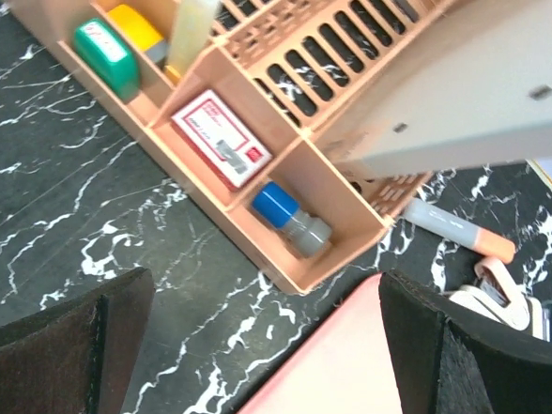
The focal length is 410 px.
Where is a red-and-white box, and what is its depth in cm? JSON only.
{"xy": [222, 138], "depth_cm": 29.7}
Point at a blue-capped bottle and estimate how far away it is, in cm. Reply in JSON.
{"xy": [289, 220], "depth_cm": 31.6}
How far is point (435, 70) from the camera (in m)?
0.280
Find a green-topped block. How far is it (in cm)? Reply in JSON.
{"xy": [104, 55], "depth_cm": 26.1}
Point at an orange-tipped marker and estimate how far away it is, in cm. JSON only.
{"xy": [459, 230], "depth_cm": 37.7}
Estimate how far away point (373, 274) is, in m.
0.361
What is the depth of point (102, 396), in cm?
10.8
